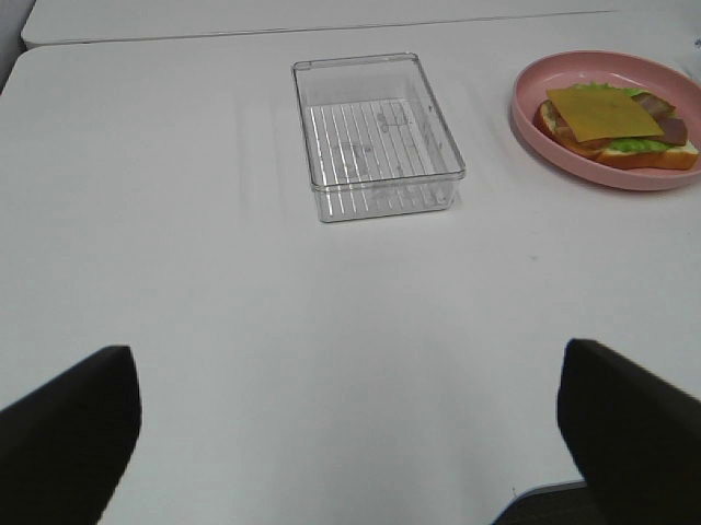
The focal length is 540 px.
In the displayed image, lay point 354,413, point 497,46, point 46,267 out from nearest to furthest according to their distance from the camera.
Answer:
1. point 354,413
2. point 46,267
3. point 497,46

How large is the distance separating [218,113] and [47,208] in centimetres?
19.3

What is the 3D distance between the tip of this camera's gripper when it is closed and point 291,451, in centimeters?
25.5

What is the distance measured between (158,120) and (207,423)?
0.34 m

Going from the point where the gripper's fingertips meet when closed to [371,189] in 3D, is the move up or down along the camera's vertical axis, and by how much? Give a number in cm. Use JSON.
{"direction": "up", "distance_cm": 7.4}

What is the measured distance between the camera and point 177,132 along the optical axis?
1.834ft

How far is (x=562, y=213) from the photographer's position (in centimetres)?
49.2

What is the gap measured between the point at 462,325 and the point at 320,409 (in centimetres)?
12.6

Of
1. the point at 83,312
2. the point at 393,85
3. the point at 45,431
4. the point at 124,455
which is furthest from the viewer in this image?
the point at 393,85

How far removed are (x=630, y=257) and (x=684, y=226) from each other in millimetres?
70

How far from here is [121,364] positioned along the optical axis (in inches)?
4.35

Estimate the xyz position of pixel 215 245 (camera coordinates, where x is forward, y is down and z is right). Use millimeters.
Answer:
(462, 6, -114)

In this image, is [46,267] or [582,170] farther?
[582,170]

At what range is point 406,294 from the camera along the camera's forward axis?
0.43m

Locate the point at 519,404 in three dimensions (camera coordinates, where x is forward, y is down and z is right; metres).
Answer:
(0.373, 0.114, 0.118)

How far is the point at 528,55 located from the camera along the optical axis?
66.5cm

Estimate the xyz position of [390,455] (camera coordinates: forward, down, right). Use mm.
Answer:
(349, 140, 27)

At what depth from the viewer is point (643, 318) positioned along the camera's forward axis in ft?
1.38

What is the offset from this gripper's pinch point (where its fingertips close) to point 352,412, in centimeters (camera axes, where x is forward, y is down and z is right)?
(24.7, 8.7, 0.3)

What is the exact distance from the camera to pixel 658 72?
594 mm

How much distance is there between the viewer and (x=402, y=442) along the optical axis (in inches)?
13.95

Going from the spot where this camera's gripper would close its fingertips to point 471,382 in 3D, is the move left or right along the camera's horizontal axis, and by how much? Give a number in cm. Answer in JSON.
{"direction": "right", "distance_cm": 8.7}

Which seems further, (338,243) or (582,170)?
(582,170)

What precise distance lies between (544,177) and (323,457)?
0.34 metres

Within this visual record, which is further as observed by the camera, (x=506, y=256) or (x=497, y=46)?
(x=497, y=46)

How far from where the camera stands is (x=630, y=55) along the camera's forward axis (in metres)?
0.61

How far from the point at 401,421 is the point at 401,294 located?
0.10m
